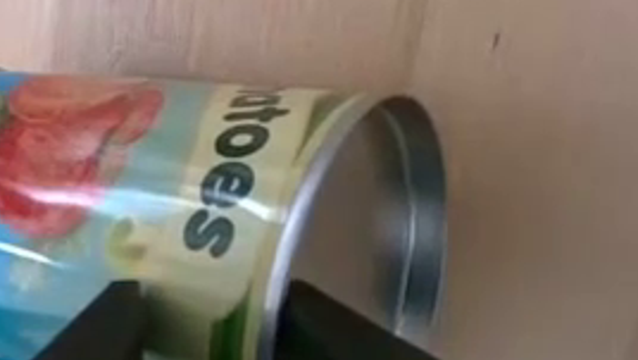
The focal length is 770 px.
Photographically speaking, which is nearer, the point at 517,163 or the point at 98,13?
the point at 517,163

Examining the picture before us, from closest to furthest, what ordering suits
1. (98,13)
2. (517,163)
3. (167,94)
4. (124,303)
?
(124,303), (167,94), (517,163), (98,13)

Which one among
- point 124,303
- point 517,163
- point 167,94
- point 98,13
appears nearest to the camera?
point 124,303

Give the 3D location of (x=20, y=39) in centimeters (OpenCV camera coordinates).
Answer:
(-8.0, -3.9, 19.9)

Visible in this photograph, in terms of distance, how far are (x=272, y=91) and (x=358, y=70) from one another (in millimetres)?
39

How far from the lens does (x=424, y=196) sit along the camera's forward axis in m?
0.15

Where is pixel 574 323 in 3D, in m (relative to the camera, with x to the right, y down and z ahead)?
(0.044, 0.025, 0.149)

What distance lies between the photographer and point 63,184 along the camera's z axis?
117 millimetres

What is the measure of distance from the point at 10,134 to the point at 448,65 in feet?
0.27

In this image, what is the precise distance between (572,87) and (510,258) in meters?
0.03

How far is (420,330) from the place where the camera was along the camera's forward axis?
15.1 centimetres

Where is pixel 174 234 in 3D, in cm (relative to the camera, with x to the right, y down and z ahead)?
(-2.0, 0.8, 10.8)

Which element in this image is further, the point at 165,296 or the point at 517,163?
the point at 517,163

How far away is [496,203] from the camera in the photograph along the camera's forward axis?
0.15m

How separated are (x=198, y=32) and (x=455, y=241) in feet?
0.23

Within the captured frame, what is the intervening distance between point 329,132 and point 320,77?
0.06 meters

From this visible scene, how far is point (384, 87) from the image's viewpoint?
0.16 m

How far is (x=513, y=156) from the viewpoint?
0.490 ft

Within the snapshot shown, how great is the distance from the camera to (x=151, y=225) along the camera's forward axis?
10.9cm

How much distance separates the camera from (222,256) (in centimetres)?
10.5

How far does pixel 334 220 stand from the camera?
13.2 centimetres

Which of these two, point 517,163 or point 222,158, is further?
point 517,163
